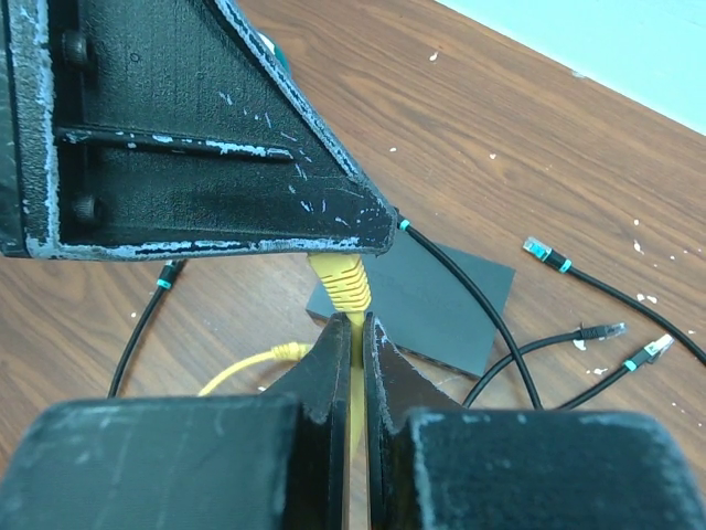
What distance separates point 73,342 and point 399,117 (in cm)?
40.4

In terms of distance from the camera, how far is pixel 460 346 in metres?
0.358

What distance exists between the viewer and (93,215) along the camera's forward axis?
0.087 meters

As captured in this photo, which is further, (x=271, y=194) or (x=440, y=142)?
(x=440, y=142)

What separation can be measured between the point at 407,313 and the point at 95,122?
308 millimetres

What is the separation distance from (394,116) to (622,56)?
0.238 m

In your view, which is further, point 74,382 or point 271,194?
point 74,382

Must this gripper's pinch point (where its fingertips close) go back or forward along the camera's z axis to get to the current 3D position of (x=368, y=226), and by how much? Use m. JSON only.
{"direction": "back", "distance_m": 0.031}

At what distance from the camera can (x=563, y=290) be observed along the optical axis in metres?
0.394

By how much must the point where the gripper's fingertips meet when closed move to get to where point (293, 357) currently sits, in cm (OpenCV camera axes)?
(-5.9, 5.8, 23.8)

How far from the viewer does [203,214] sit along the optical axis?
0.101 m

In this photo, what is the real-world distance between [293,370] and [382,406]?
0.027 m

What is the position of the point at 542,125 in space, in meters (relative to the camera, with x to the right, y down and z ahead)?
(0.192, -0.156, 0.459)

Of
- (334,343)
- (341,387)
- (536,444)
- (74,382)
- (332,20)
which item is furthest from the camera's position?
(332,20)

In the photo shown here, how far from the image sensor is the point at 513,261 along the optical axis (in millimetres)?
408

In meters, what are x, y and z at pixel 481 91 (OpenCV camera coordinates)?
(0.133, -0.201, 0.481)

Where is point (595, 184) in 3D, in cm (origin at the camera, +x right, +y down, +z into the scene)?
(23.3, -8.7, 43.0)

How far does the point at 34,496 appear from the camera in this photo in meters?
0.030

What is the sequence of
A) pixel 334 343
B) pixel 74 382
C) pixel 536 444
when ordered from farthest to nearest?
pixel 74 382 → pixel 334 343 → pixel 536 444

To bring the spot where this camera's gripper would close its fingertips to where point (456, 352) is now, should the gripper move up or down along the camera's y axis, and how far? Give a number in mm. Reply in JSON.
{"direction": "down", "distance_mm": 48}

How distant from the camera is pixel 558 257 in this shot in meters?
0.393

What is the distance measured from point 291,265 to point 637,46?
40.0 centimetres

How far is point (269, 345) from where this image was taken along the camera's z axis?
1.304 ft

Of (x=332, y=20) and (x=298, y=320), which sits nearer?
(x=298, y=320)

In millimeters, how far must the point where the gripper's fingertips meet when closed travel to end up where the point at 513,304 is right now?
281

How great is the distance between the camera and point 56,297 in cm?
43.2
